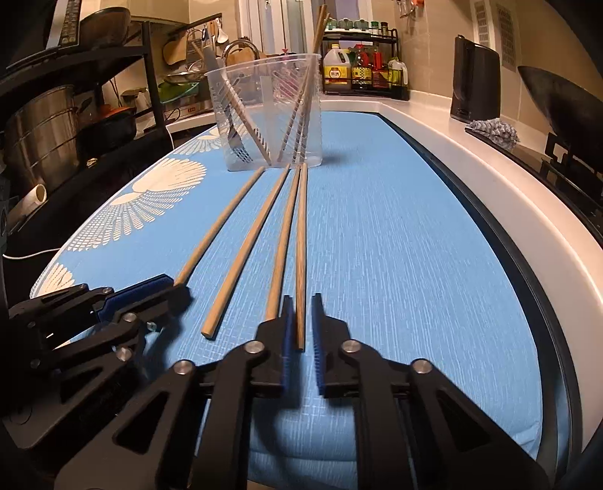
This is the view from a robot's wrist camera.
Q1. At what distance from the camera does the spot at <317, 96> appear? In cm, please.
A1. Around 24.4 cm.

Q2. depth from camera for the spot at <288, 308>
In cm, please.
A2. Depth: 11.1 cm.

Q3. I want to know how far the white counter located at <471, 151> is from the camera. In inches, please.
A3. Maybe 7.7 in.

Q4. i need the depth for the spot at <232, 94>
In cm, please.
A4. The camera is 24.6 cm from the spot at <232, 94>.

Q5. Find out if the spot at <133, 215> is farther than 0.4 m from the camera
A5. no

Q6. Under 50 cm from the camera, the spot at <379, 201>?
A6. yes

